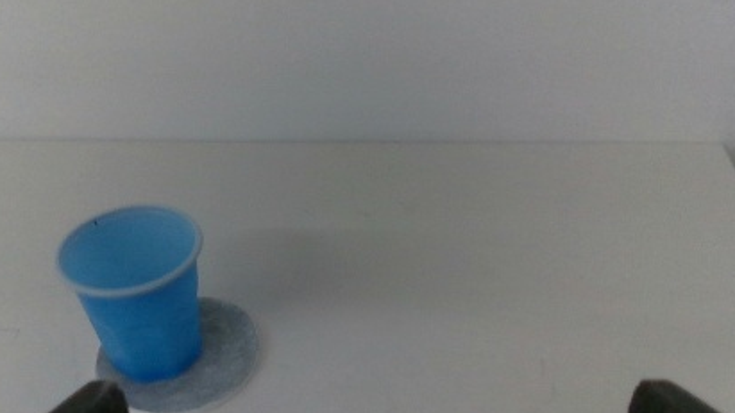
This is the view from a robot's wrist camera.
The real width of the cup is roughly 2.3 in.
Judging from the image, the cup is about 3.6 in long.
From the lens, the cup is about 16.6 in away.
